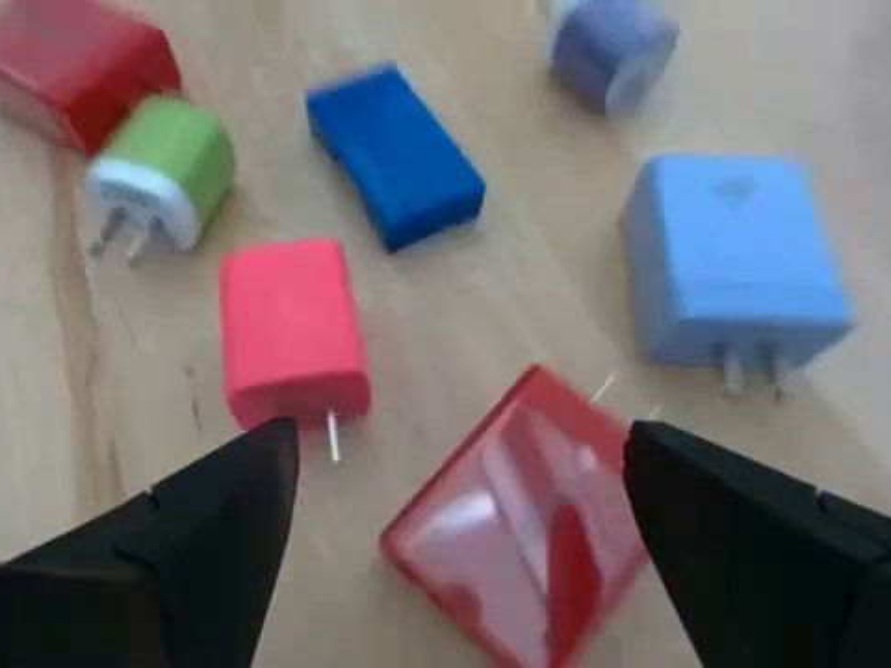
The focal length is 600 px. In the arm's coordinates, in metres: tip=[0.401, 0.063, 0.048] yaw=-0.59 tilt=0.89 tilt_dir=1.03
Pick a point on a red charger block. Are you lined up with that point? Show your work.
Red charger block: at (518, 516)
Where the gripper would land, going straight down: (455, 473)
Error right in the picture ≈ 0.013 m
Error up in the picture ≈ -0.010 m
Picture right, in the arm's axes = (cos(yaw), sin(yaw)) = (cos(-0.59), sin(-0.59)) = (0.831, -0.556)
Picture up, in the arm's axes = (-sin(yaw), cos(yaw)) = (0.556, 0.831)
Move = error right × picture right + error up × picture up = 0.013 × (0.831, -0.556) + (-0.010) × (0.556, 0.831) = (0.005, -0.016) m
Goal = tip + move = (0.401, 0.063) + (0.005, -0.016) = (0.406, 0.047) m
Distance to move = √(0.005² + (-0.016)²) = 0.017 m
Lined up (within 0.02 m)? 0.017 < 0.02, so yes
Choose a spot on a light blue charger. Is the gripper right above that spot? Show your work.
Light blue charger: at (726, 258)
Where the gripper would land, going straight down: (455, 473)
Error right in the picture ≈ 0.071 m
Error up in the picture ≈ 0.055 m
Picture right, in the arm's axes = (cos(yaw), sin(yaw)) = (cos(-0.59), sin(-0.59)) = (0.831, -0.556)
Picture up, in the arm's axes = (-sin(yaw), cos(yaw)) = (0.556, 0.831)
Move = error right × picture right + error up × picture up = 0.071 × (0.831, -0.556) + 0.055 × (0.556, 0.831) = (0.090, 0.006) m
Goal = tip + move = (0.401, 0.063) + (0.090, 0.006) = (0.491, 0.069) m
Distance to move = √(0.090² + 0.006²) = 0.090 m
Lined up (within 0.02 m)? 0.090 ≥ 0.02, so no
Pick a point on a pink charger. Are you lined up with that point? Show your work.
Pink charger: at (290, 334)
Where the gripper would land, going straight down: (455, 473)
Error right in the picture ≈ -0.036 m
Error up in the picture ≈ 0.029 m
Picture right, in the arm's axes = (cos(yaw), sin(yaw)) = (cos(-0.59), sin(-0.59)) = (0.831, -0.556)
Picture up, in the arm's axes = (-sin(yaw), cos(yaw)) = (0.556, 0.831)
Move = error right × picture right + error up × picture up = -0.036 × (0.831, -0.556) + 0.029 × (0.556, 0.831) = (-0.014, 0.044) m
Goal = tip + move = (0.401, 0.063) + (-0.014, 0.044) = (0.387, 0.107) m
Distance to move = √((-0.014)² + 0.044²) = 0.046 m
Lined up (within 0.02 m)? 0.046 ≥ 0.02, so no
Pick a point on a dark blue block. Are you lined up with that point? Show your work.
Dark blue block: at (396, 153)
Where the gripper would land, going straight down: (455, 473)
Error right in the picture ≈ -0.014 m
Error up in the picture ≈ 0.101 m
Picture right, in the arm's axes = (cos(yaw), sin(yaw)) = (cos(-0.59), sin(-0.59)) = (0.831, -0.556)
Picture up, in the arm's axes = (-sin(yaw), cos(yaw)) = (0.556, 0.831)
Move = error right × picture right + error up × picture up = -0.014 × (0.831, -0.556) + 0.101 × (0.556, 0.831) = (0.045, 0.092) m
Goal = tip + move = (0.401, 0.063) + (0.045, 0.092) = (0.446, 0.155) m
Distance to move = √(0.045² + 0.092²) = 0.102 m
Lined up (within 0.02 m)? 0.102 ≥ 0.02, so no
